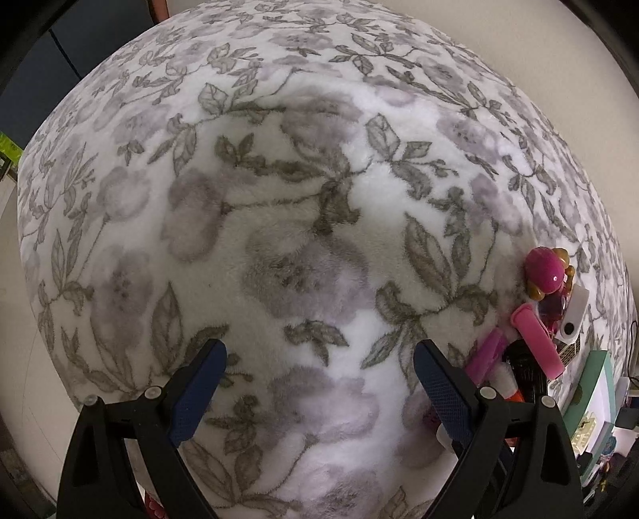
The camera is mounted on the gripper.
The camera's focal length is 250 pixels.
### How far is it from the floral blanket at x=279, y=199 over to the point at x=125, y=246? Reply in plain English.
They're about 0.111 meters apart.

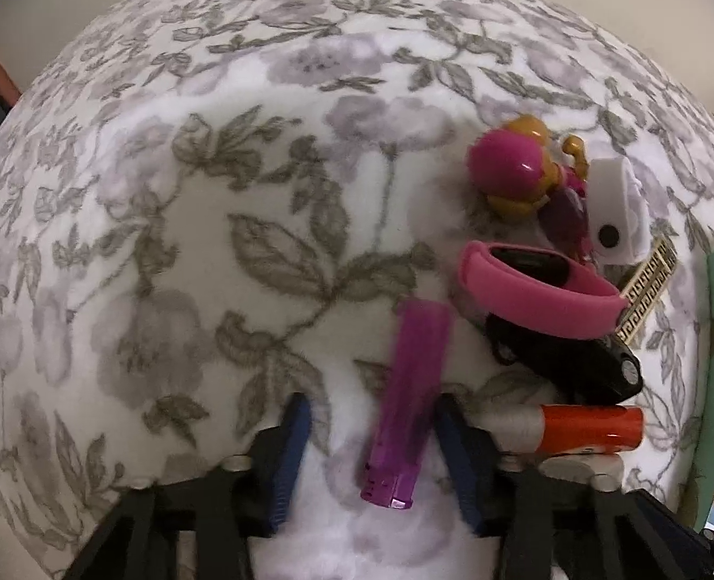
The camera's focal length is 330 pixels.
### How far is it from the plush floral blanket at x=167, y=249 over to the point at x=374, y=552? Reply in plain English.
They're about 0.164 meters apart.

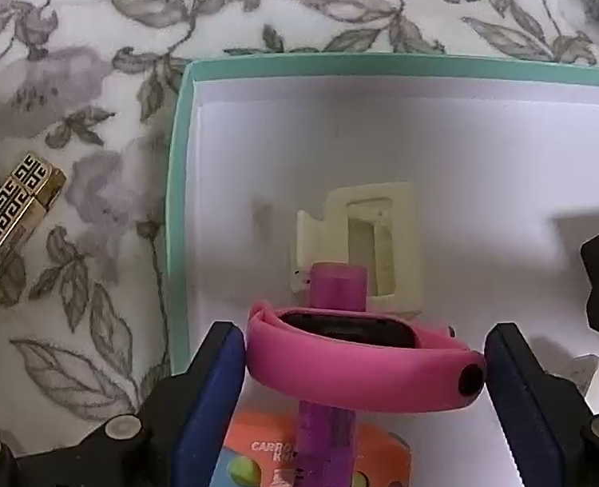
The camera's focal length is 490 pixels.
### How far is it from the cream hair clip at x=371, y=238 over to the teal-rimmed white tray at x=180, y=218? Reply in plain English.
They're about 0.072 meters apart.

